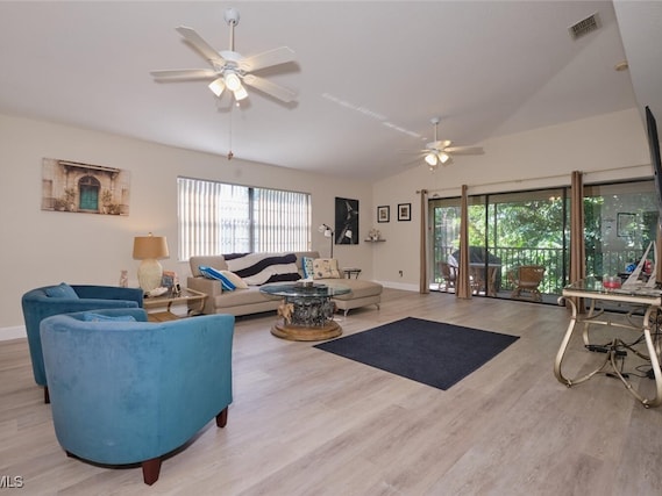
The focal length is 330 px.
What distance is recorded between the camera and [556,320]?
4.81 metres

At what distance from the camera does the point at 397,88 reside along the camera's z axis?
4.11 metres

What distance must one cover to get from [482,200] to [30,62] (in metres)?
6.83

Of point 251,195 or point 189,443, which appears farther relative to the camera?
point 251,195

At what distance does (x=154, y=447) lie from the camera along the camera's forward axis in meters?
1.46

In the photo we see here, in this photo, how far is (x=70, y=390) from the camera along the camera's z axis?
1439 mm

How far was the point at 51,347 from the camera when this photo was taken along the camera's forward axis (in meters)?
1.46

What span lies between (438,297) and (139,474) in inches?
232

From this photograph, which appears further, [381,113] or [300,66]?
[381,113]

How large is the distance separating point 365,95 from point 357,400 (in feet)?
11.6

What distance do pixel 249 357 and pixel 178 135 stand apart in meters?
3.19

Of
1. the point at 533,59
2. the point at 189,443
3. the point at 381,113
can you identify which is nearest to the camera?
the point at 189,443

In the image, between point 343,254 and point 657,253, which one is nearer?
point 657,253

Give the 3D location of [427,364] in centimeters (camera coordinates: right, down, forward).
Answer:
(88, 106, 306)

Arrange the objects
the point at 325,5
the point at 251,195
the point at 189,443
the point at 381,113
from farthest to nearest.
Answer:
the point at 251,195, the point at 381,113, the point at 325,5, the point at 189,443

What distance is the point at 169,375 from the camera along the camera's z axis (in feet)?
4.82

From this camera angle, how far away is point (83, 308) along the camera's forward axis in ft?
6.82

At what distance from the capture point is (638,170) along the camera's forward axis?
16.5 feet

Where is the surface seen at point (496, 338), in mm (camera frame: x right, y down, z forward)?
(1890, 1044, 3884)

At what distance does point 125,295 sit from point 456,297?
5743 millimetres

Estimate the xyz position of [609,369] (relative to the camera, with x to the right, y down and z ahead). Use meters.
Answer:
(2.43, 1.07, 3.01)

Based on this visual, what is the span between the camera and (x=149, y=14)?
246 cm

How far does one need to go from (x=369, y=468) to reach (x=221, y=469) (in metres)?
0.73
